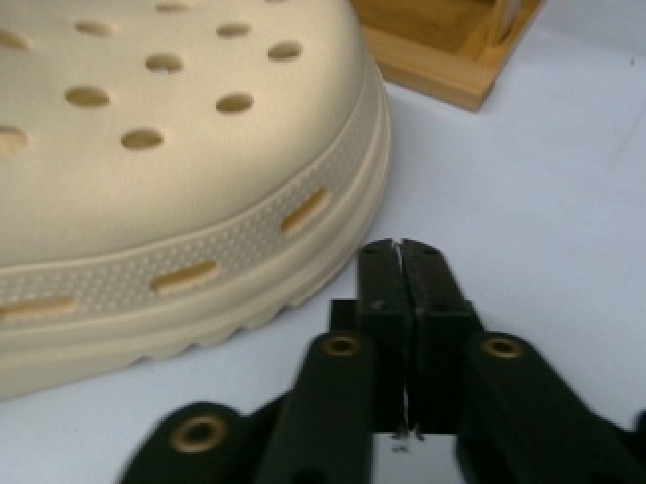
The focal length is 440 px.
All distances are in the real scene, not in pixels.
The segment joining the spot at pixel <596, 335> and the spot at pixel <332, 107> has a length of 0.111 meters.
The depth of the spot at pixel <542, 243> is 0.155 meters.
Comparing the spot at pixel <332, 107> and the spot at pixel <550, 271>, the more distant object is the spot at pixel <550, 271>.
Depth-wise, of the spot at pixel <257, 273> and the spot at pixel <467, 277>, the nearer is the spot at pixel <257, 273>.
Straight-line distance, the spot at pixel <550, 271> to the spot at pixel <257, 273>: 0.101 meters.
